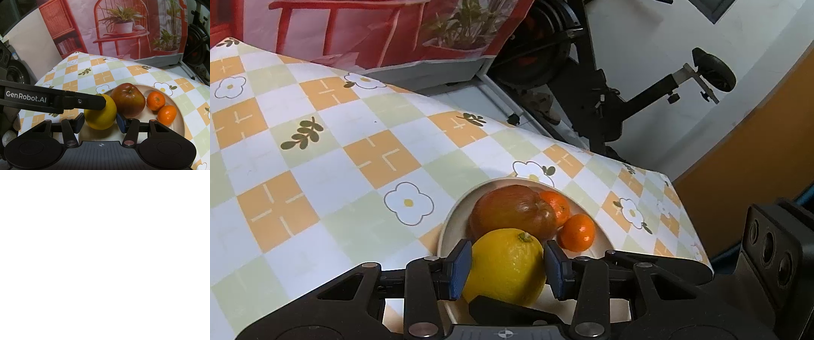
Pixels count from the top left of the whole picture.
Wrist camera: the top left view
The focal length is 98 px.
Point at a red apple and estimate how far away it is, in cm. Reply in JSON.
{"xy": [128, 100], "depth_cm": 15.9}
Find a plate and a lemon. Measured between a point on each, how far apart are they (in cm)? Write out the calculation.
Plate: at (179, 117), depth ≈ 13.5 cm
Lemon: at (101, 117), depth ≈ 12.7 cm
Gap in the image plane ≈ 14.9 cm
Depth gap = 13.5 - 12.7 = 0.8 cm
Straight-line distance = √(gap in the image plane² + depth gap²) = √(14.9² + 0.8²) = 14.9 cm
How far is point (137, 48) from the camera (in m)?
0.724
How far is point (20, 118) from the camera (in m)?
0.268
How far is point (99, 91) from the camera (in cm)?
26.3
